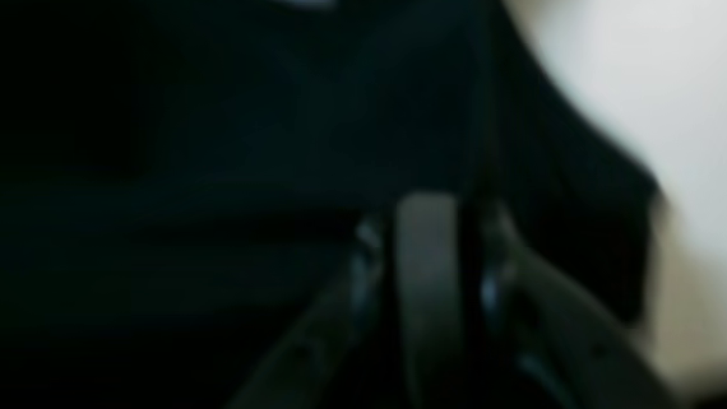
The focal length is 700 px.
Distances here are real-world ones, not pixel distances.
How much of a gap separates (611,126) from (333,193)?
96 millimetres

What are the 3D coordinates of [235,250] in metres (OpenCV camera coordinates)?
(-0.033, 0.013, 0.191)

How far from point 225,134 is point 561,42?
111mm

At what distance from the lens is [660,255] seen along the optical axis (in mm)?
216

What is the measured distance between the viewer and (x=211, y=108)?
20.4 cm

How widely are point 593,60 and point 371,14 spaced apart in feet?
0.250

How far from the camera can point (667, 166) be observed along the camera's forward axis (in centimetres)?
22.5

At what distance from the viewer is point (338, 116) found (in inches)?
7.94

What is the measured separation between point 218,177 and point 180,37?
41 millimetres

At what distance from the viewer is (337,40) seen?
0.681 feet

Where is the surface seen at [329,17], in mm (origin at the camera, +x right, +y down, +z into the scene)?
(-8, -52, 209)

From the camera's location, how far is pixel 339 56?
0.677 feet

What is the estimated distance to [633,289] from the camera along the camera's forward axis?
20.4cm

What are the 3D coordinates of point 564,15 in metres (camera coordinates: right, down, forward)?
(0.067, -0.061, 0.233)

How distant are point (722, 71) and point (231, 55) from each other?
0.533 ft

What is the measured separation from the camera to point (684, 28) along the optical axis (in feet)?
0.780

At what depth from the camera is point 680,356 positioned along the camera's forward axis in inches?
8.06
